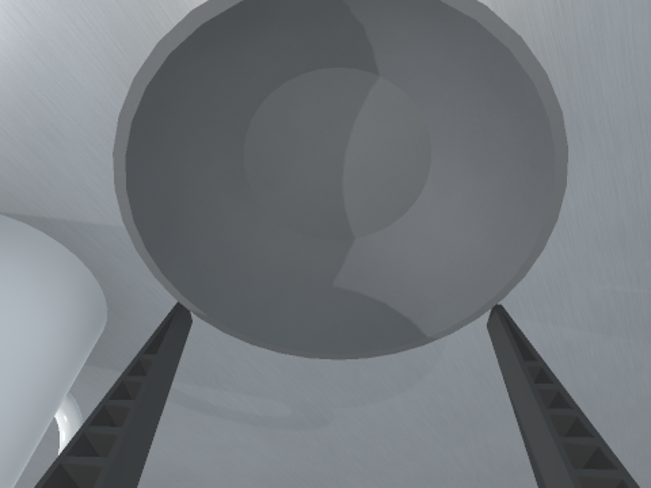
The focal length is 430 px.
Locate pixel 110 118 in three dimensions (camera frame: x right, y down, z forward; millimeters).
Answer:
(-69, -40, 139)

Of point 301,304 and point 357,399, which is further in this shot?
point 357,399

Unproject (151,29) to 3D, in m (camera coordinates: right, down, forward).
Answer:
(-0.050, -0.061, 0.123)

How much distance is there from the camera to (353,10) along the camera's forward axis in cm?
10.1

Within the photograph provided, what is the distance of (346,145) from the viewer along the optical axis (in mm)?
139

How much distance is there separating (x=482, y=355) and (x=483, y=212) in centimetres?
9.8

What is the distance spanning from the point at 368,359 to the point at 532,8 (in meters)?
0.155

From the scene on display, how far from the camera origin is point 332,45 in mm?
116

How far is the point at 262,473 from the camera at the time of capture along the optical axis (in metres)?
0.279

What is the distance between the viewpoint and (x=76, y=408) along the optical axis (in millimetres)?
202

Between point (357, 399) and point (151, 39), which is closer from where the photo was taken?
point (151, 39)

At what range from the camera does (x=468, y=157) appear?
132mm

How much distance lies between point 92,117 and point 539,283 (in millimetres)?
177

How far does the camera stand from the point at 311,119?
0.134 meters

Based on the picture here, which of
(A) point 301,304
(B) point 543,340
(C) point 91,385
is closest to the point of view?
(A) point 301,304

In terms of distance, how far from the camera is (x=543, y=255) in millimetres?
169

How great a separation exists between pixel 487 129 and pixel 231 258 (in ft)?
0.298
